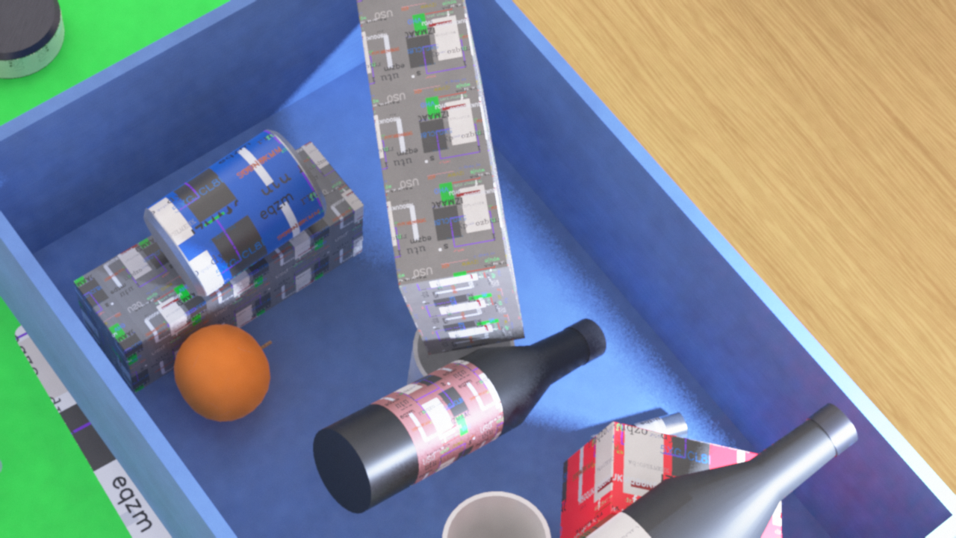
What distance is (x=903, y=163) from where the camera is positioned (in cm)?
230.6

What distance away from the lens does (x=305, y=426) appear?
127.3 cm

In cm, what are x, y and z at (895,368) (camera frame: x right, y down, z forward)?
(52.4, 12.5, 216.6)

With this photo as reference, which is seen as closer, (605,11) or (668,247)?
(668,247)

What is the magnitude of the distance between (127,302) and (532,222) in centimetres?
33.2

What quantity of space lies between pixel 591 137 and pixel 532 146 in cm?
9.9

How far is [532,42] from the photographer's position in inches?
49.02

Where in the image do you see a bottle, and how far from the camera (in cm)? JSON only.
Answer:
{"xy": [444, 415], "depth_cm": 112.7}

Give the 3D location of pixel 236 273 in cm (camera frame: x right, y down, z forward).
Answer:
(-16.9, 0.3, 120.5)

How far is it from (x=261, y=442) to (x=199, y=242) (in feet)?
0.571

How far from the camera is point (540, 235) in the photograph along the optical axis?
1.365m

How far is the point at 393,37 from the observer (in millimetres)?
1126

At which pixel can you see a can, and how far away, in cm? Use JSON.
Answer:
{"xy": [236, 212], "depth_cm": 118.0}

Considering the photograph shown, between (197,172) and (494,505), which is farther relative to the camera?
(197,172)

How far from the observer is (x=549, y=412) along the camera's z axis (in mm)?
1297

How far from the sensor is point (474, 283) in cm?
109.1

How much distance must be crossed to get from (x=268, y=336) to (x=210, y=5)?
12.13 inches

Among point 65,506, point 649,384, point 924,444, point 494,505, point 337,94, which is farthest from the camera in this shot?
point 924,444

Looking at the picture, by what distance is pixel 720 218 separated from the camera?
88.17 inches
